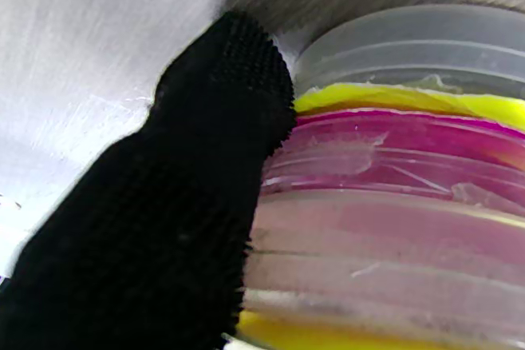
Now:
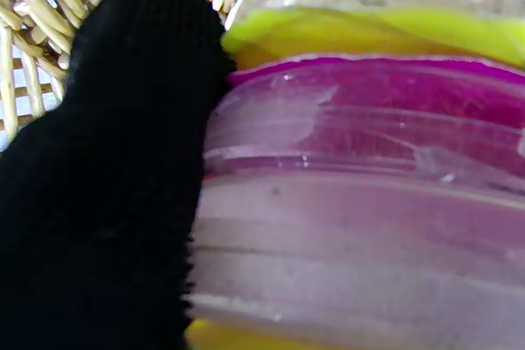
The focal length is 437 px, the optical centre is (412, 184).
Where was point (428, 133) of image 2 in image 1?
moved
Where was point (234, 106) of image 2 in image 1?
moved
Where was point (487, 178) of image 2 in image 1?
moved
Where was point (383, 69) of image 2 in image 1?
moved
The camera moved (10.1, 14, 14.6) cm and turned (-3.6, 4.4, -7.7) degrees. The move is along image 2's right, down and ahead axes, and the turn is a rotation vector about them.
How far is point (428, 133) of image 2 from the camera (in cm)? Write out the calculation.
Match in image 1: it moved, so can't triangulate
Depth ≈ 6.1 cm
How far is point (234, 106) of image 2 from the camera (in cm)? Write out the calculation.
Match in image 1: it moved, so can't triangulate
Depth ≈ 6.9 cm
